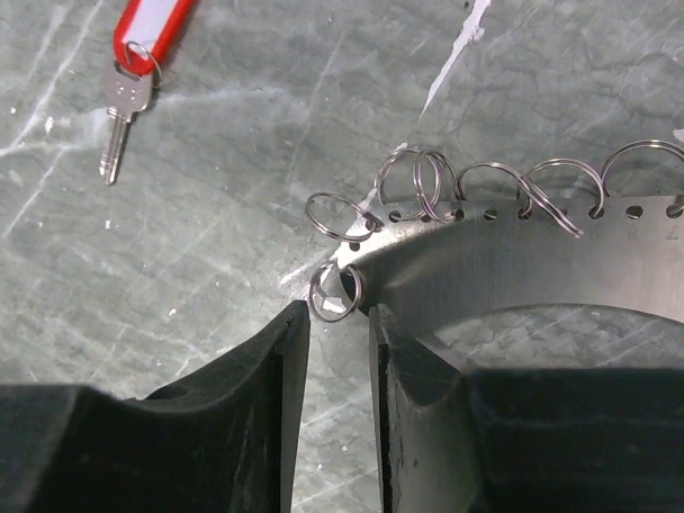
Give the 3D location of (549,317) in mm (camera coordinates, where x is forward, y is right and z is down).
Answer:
(143, 68, 20)

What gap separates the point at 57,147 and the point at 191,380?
6.27 inches

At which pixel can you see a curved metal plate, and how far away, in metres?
[528,261], 0.142 metres

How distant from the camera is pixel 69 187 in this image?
194 mm

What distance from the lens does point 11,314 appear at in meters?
0.220

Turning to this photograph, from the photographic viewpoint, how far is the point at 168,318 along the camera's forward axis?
0.626ft

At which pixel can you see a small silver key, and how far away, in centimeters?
(120, 102), 17.6 centimeters

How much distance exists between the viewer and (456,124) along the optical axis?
0.461 feet

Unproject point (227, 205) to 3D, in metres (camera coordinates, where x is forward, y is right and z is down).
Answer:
(0.172, -0.044, -0.020)

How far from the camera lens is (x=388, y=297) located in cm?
15.8

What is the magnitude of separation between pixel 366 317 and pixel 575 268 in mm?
73

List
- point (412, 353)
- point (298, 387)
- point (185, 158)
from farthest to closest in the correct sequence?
1. point (185, 158)
2. point (298, 387)
3. point (412, 353)

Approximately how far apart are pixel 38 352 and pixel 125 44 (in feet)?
0.504

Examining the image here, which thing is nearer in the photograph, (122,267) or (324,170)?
(324,170)

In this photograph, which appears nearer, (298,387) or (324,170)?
(298,387)

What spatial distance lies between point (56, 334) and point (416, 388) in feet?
0.671

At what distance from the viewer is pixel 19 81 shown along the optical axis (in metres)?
0.191

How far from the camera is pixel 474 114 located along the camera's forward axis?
13.8 centimetres

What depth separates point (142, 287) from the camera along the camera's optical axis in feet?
0.630
